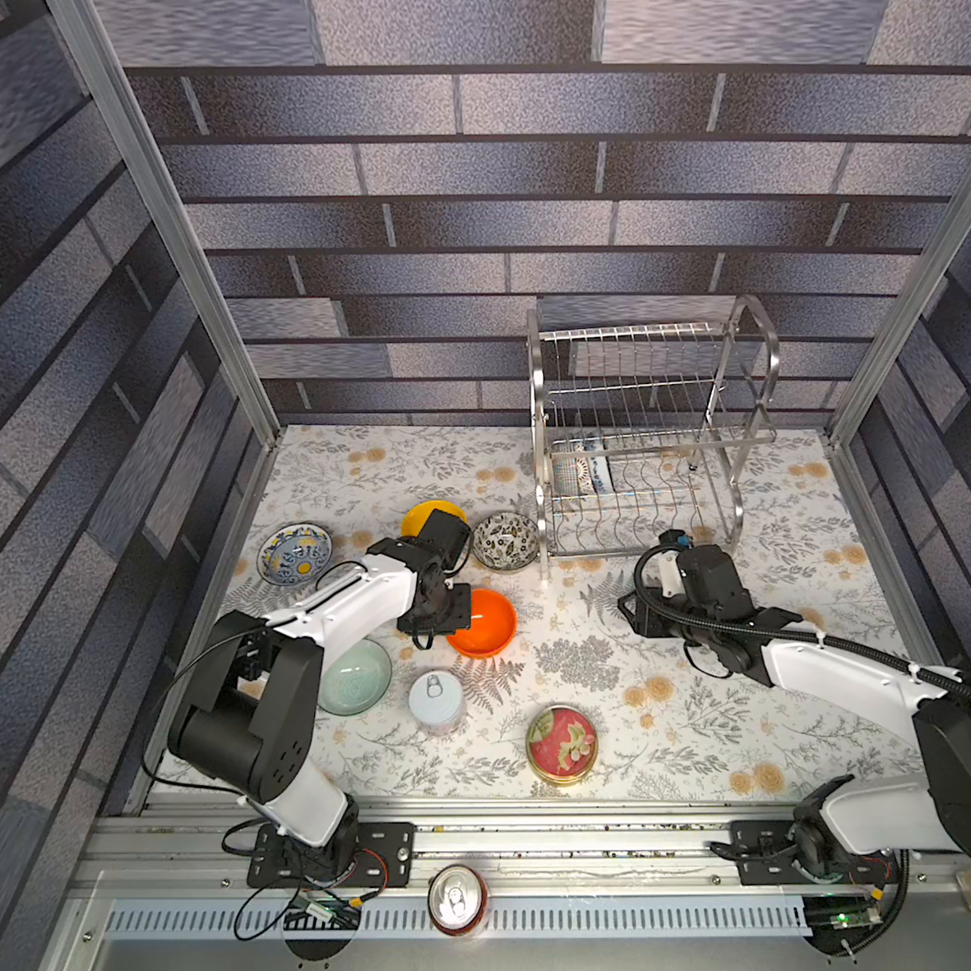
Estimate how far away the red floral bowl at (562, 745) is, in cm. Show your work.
Edges: (524, 745), (600, 745)
Physical span ≈ 10.3 cm
Span in pixels = 600 - 524 = 76 px
Focal length ≈ 600 px
Depth = focal length * physical span / span in pixels = 600 * 10.3 / 76 = 81.3 cm
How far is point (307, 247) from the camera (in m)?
0.97
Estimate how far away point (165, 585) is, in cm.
92.2
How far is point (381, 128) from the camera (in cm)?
83.4
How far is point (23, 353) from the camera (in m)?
0.66
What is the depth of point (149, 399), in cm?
88.7
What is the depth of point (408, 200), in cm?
91.1
